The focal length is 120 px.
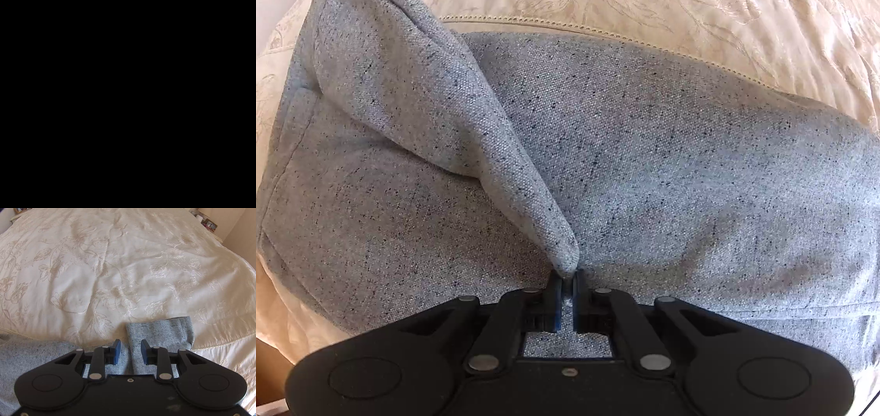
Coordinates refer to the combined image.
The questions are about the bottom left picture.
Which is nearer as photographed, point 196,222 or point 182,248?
point 182,248

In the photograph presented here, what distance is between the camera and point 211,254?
1.242 ft

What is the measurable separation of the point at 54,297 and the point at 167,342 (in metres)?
0.23

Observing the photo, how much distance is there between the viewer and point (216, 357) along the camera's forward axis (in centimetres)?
21.7

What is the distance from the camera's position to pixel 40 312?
0.17 m

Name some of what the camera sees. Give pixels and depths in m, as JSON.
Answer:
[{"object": "cream bedspread", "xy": [112, 264], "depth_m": 0.257}]

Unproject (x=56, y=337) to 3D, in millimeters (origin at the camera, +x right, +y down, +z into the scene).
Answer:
(-122, 38, 164)

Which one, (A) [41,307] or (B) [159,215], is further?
(B) [159,215]

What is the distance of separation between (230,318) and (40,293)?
1.629 ft

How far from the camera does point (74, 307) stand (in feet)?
0.63

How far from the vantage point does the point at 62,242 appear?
0.851 ft

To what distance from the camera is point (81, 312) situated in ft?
0.63

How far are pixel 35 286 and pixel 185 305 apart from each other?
335 millimetres

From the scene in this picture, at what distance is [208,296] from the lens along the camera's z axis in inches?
10.67

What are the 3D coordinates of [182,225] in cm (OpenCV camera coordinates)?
(31.2, -54.3, 52.9)

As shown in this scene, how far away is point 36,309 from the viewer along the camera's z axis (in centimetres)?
17.3

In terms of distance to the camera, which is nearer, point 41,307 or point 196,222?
point 41,307

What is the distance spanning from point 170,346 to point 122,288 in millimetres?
144
